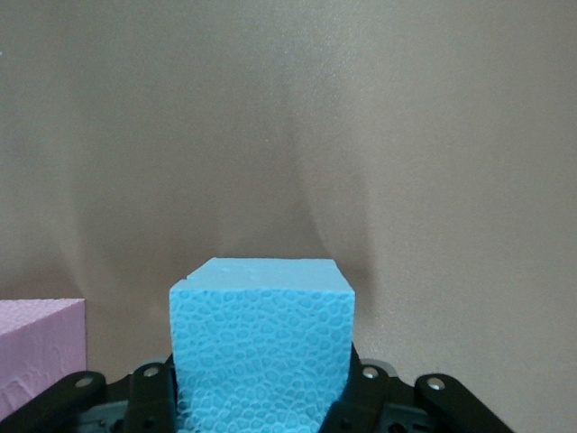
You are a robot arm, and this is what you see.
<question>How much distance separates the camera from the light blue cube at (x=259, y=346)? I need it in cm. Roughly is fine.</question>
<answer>I'd estimate 11 centimeters.</answer>
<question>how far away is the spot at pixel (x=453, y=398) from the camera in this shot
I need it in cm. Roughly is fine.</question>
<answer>That's 10 centimeters.</answer>
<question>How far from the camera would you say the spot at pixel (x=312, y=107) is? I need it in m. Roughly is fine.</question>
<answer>Somewhere near 0.17 meters.</answer>
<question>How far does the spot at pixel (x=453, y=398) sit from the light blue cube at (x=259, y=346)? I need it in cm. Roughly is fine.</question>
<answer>Roughly 6 centimeters.</answer>
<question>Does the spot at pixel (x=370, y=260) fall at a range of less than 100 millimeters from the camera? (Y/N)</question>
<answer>N.</answer>
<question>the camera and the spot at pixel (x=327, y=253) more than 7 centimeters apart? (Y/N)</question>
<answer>Y.</answer>
